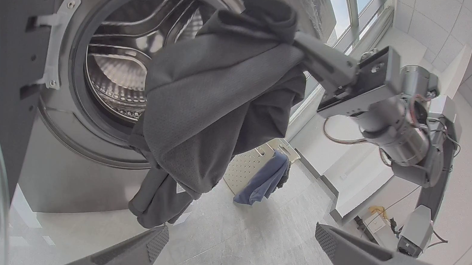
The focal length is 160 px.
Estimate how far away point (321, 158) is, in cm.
226.2
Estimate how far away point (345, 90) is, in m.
0.12
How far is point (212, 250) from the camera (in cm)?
53.8
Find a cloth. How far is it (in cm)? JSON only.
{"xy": [266, 180], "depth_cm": 73.6}
